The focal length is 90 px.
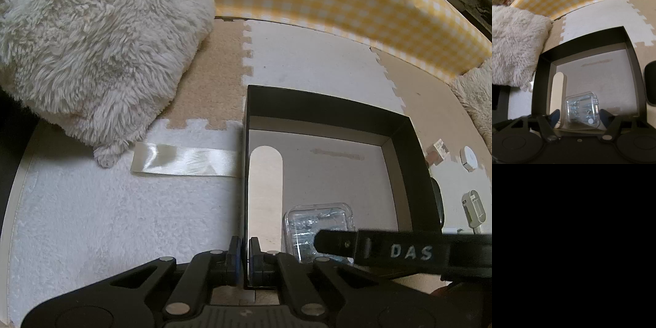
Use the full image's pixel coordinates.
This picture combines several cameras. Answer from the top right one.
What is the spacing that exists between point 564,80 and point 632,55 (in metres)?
0.15

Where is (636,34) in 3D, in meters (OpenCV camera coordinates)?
(0.153, -0.121, 0.174)

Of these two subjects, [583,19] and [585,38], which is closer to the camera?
[585,38]

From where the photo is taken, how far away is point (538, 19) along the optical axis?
30.2cm

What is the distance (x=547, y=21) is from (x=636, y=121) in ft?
1.45

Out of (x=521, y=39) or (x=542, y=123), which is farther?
(x=521, y=39)

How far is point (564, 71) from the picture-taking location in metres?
0.24

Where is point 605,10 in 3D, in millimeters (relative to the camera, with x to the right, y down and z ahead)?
(107, -264, 254)

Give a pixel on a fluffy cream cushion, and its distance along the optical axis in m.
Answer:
(506, 44), 0.228 m

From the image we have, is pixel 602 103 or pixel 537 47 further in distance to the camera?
pixel 537 47

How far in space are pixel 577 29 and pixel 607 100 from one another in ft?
0.81

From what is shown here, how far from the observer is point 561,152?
0.135ft

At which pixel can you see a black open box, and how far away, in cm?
(633,52), 10.7 cm

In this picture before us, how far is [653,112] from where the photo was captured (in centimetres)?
11.6

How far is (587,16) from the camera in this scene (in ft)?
0.94

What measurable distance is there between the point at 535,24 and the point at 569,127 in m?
0.36

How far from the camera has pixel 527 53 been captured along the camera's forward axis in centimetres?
27.6

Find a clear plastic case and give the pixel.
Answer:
(582, 109)

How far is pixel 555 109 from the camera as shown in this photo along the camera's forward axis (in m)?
0.21

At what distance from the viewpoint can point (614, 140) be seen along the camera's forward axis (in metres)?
0.05
